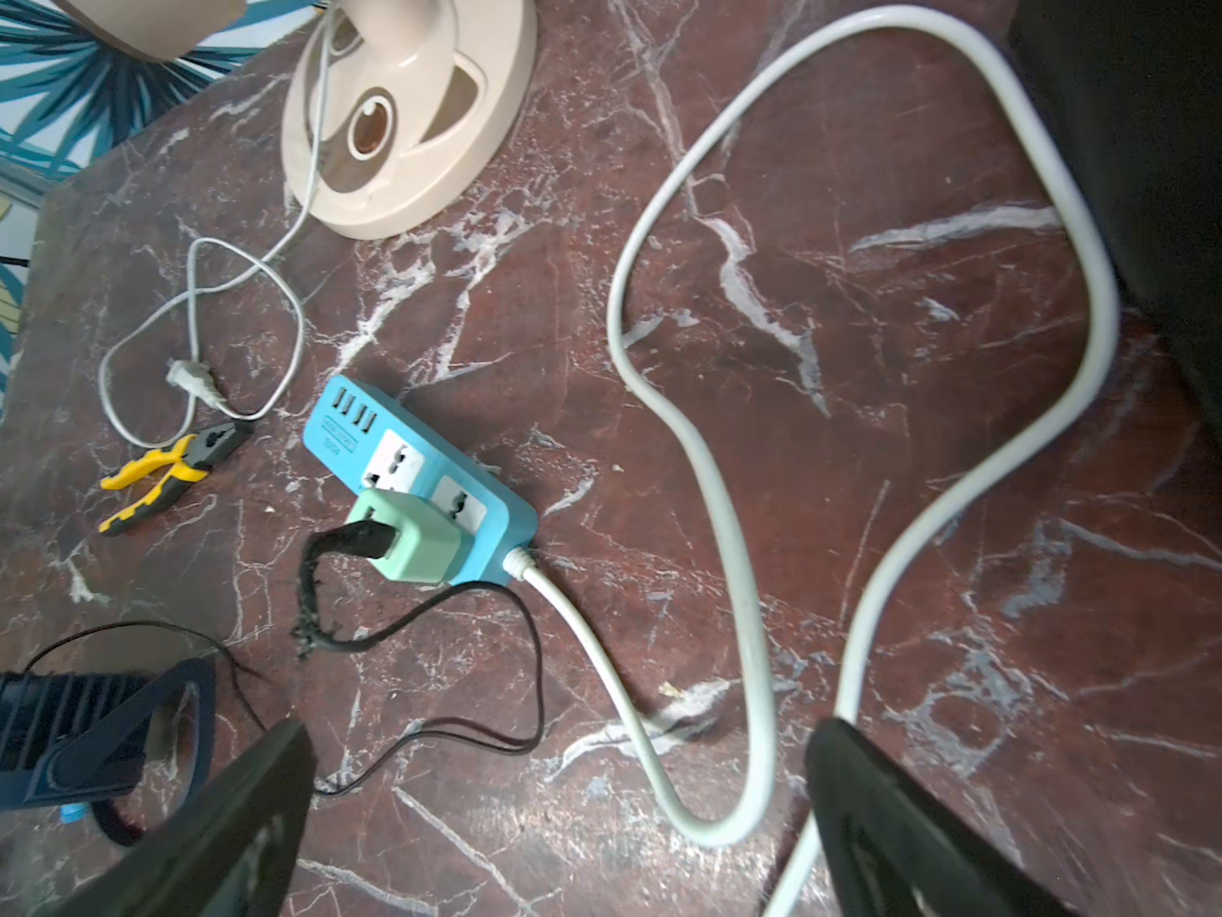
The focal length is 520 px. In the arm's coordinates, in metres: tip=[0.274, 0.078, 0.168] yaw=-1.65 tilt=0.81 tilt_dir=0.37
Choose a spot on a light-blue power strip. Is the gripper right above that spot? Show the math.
Light-blue power strip: pixel (416, 468)
Where the gripper would land: (703, 653)
Error right in the image ~ -0.144 m
Error up in the image ~ 0.086 m
Image right, in the arm's axes = (cos(yaw), sin(yaw)) = (cos(-1.65), sin(-1.65)) = (-0.079, -0.997)
Image up, in the arm's axes = (-sin(yaw), cos(yaw)) = (0.997, -0.079)
Move = error right * image right + error up * image up = -0.144 * (-0.079, -0.997) + 0.086 * (0.997, -0.079) = (0.097, 0.137) m
Target = tip + move = (0.274, 0.078) + (0.097, 0.137) = (0.371, 0.215) m
Length of the move = sqrt(0.097**2 + 0.137**2) = 0.168 m
Lined up (within 0.02 m)? 0.168 >= 0.02, so no
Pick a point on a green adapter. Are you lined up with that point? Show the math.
Green adapter: pixel (416, 539)
Where the gripper would land: (703, 653)
Error right in the image ~ -0.106 m
Error up in the image ~ 0.045 m
Image right, in the arm's axes = (cos(yaw), sin(yaw)) = (cos(-1.65), sin(-1.65)) = (-0.079, -0.997)
Image up, in the arm's axes = (-sin(yaw), cos(yaw)) = (0.997, -0.079)
Move = error right * image right + error up * image up = -0.106 * (-0.079, -0.997) + 0.045 * (0.997, -0.079) = (0.053, 0.102) m
Target = tip + move = (0.274, 0.078) + (0.053, 0.102) = (0.327, 0.180) m
Length of the move = sqrt(0.053**2 + 0.102**2) = 0.115 m
Lined up (within 0.02 m)? 0.115 >= 0.02, so no
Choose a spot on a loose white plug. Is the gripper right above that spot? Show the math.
Loose white plug: pixel (194, 377)
Where the gripper would land: (703, 653)
Error right in the image ~ -0.386 m
Error up in the image ~ 0.178 m
Image right, in the arm's axes = (cos(yaw), sin(yaw)) = (cos(-1.65), sin(-1.65)) = (-0.079, -0.997)
Image up, in the arm's axes = (-sin(yaw), cos(yaw)) = (0.997, -0.079)
Move = error right * image right + error up * image up = -0.386 * (-0.079, -0.997) + 0.178 * (0.997, -0.079) = (0.208, 0.371) m
Target = tip + move = (0.274, 0.078) + (0.208, 0.371) = (0.482, 0.449) m
Length of the move = sqrt(0.208**2 + 0.371**2) = 0.425 m
Lined up (within 0.02 m)? 0.425 >= 0.02, so no
